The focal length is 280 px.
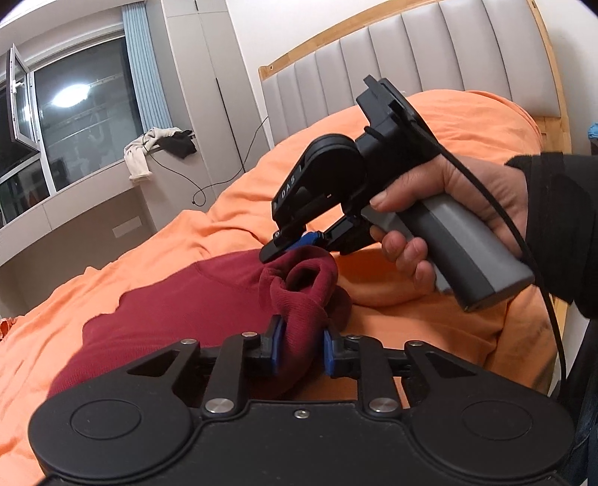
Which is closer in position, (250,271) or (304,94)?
(250,271)

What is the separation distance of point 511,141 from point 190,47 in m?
2.109

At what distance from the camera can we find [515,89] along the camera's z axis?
1.838 feet

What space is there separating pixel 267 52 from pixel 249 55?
22.5 centimetres

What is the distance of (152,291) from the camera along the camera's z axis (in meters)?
0.293

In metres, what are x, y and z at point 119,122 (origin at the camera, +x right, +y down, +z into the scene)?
(-1.716, -1.258, 1.961)

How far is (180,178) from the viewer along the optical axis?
1.682 m

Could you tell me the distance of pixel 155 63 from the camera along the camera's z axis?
1.687m

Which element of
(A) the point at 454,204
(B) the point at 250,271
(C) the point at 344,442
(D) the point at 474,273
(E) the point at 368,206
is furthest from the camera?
(B) the point at 250,271

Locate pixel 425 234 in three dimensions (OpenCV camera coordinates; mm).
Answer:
(83, -15, 178)

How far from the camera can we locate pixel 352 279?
0.280 m

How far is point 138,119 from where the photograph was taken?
2076 mm

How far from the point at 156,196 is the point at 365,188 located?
1.753 metres

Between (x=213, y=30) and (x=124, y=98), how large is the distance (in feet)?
3.620

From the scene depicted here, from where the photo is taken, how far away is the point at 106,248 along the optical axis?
184.7 cm

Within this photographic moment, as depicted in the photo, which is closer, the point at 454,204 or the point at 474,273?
the point at 474,273

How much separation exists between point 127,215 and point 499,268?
7.833ft

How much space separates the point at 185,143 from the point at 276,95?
70.4 centimetres

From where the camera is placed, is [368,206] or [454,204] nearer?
[454,204]

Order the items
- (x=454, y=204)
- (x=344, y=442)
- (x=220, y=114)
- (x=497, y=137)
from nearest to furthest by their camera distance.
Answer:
(x=344, y=442)
(x=454, y=204)
(x=497, y=137)
(x=220, y=114)

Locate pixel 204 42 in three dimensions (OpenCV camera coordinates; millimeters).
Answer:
(-745, -1610, 1540)

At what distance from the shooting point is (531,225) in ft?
0.430

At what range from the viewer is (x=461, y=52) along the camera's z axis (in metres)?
0.624
